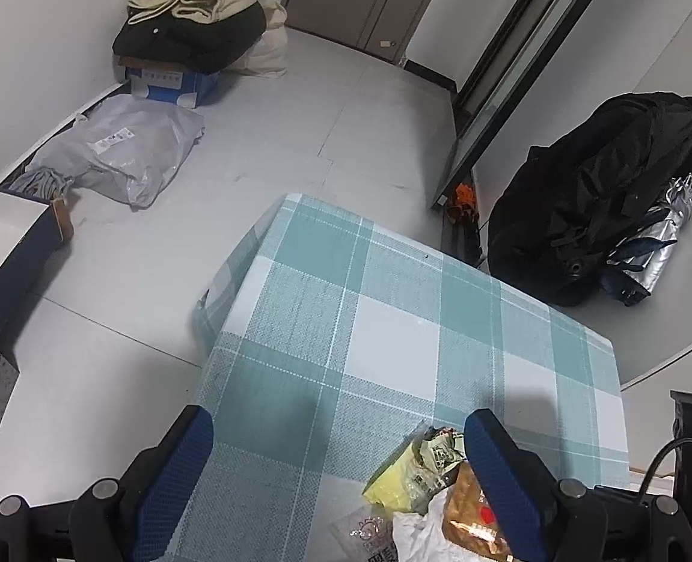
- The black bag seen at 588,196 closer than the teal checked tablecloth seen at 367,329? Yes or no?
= No.
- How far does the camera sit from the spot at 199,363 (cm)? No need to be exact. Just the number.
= 63
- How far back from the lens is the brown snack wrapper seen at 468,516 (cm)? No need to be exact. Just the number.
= 19
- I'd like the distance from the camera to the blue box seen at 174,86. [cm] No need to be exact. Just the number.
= 100
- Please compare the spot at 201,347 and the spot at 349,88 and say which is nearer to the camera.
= spot at 201,347
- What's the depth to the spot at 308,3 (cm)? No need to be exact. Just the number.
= 184
